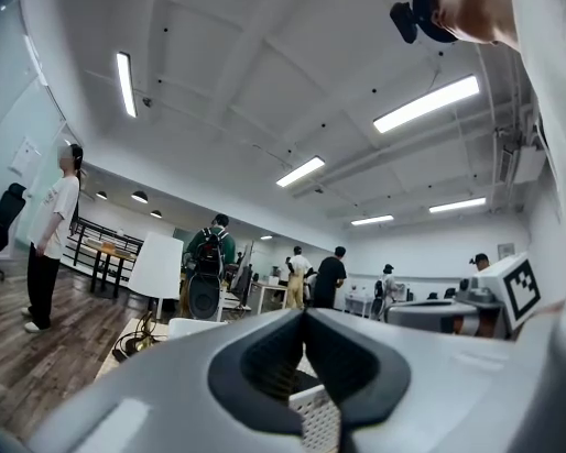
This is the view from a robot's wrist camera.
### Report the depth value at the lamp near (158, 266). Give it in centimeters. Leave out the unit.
39.4

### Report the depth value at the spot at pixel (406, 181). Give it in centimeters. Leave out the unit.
303.9

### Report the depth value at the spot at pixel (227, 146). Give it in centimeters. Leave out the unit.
364.9

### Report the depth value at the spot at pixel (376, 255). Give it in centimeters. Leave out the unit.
487.6

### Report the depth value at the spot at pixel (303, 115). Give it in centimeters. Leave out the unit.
250.1

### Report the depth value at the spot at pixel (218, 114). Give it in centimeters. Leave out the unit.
279.3

